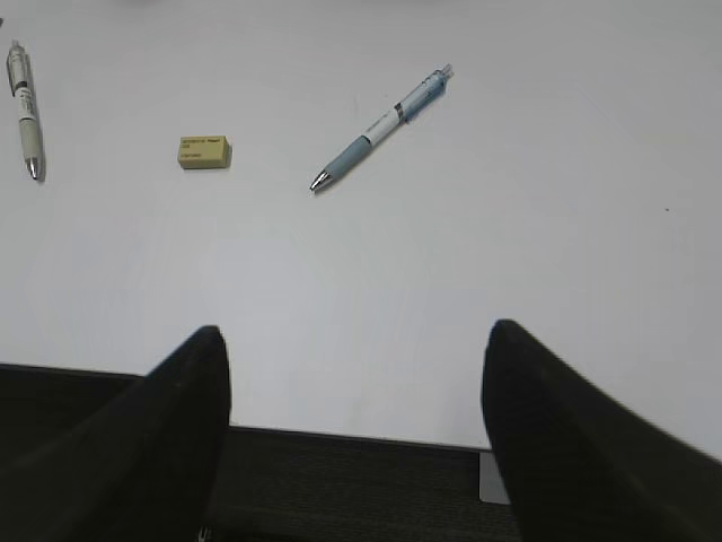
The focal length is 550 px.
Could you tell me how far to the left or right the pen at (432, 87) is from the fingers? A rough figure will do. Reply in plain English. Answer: It's 60 mm right.
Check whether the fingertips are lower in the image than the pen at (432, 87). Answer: Yes.
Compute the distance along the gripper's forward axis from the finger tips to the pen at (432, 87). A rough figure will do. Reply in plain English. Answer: Around 316 mm forward.
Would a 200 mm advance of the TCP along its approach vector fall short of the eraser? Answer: Yes.
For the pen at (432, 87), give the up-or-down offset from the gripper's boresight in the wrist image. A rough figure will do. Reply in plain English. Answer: That's 14 mm up, gripper frame.
